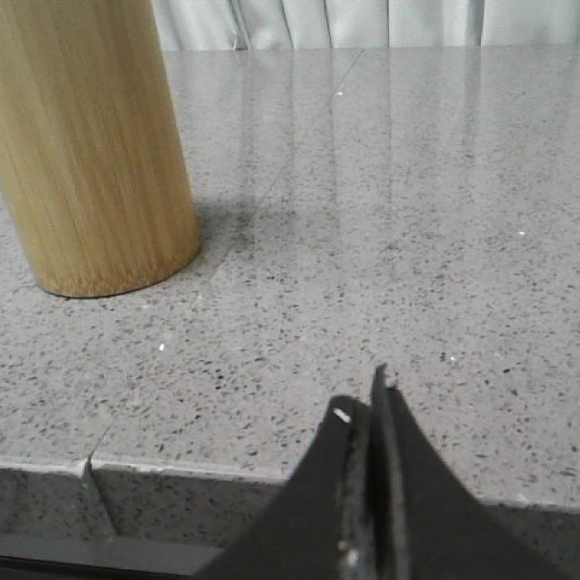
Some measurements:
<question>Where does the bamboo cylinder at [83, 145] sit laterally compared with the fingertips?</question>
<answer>left: 112 mm</answer>
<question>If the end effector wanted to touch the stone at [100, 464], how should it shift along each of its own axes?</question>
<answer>left: 85 mm / down: 53 mm / forward: 60 mm</answer>
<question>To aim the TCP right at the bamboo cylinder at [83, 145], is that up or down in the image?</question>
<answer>up</answer>
